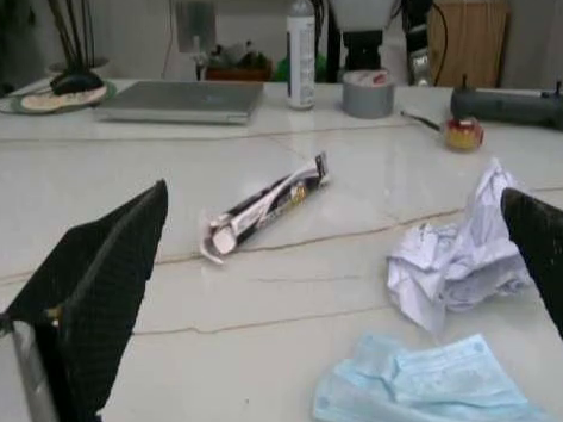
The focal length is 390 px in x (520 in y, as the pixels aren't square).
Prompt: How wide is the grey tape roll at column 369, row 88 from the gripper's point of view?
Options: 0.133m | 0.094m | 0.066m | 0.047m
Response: 0.094m

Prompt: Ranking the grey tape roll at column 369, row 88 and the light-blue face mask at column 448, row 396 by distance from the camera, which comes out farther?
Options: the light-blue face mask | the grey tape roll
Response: the grey tape roll

